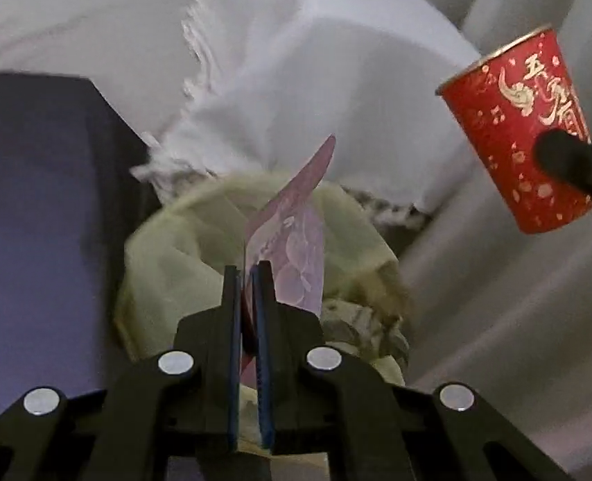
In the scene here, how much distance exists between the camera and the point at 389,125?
1.502 ft

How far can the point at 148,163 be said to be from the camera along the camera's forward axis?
1.379ft

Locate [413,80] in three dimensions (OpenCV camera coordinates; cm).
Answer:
(12.9, -16.5, 42.0)

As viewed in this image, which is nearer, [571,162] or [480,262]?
[571,162]

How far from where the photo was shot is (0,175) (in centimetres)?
26.8

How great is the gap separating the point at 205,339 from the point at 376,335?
0.26 meters

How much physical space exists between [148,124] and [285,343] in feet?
1.39

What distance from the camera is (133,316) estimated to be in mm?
274

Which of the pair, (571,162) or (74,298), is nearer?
(571,162)

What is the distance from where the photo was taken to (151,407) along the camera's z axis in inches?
2.64

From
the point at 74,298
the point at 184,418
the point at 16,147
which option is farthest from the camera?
the point at 16,147

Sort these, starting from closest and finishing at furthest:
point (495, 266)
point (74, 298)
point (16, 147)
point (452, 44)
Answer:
point (74, 298) < point (16, 147) < point (452, 44) < point (495, 266)

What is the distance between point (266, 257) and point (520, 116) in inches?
4.98

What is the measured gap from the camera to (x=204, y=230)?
0.34 metres

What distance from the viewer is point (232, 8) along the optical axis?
59.0 centimetres

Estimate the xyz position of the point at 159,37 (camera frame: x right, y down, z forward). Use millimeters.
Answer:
(-204, -305, 569)

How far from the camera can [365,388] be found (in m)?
0.07

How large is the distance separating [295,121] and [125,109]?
201 mm

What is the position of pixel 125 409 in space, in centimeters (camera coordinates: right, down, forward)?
(-2.8, 3.0, 6.6)

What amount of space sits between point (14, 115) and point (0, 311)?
206 millimetres

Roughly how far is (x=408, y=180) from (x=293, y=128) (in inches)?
7.68

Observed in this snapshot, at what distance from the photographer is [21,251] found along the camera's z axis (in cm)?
24.0

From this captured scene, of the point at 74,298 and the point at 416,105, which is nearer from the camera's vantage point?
the point at 74,298
